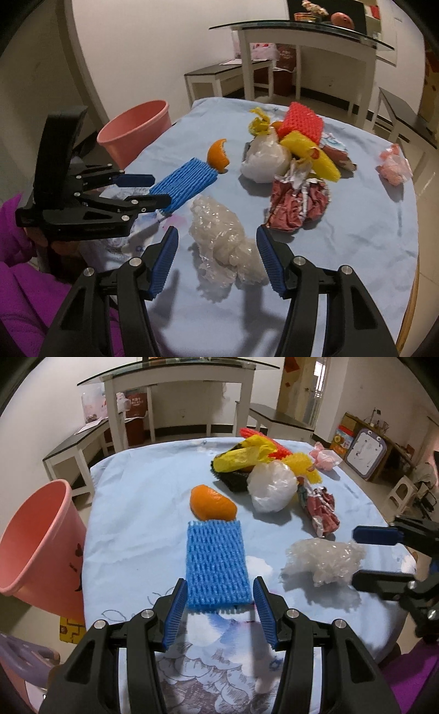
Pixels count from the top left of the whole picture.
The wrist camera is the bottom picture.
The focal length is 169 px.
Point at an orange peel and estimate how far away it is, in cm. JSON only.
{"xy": [213, 506], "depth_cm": 18.1}
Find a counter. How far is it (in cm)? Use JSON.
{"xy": [137, 522], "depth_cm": 17.9}
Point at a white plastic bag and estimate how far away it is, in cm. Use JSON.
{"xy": [272, 486], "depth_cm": 17.8}
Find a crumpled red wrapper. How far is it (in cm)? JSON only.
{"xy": [321, 511], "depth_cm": 16.9}
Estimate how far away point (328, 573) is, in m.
0.112
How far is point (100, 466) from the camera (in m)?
0.245
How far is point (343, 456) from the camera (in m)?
1.761
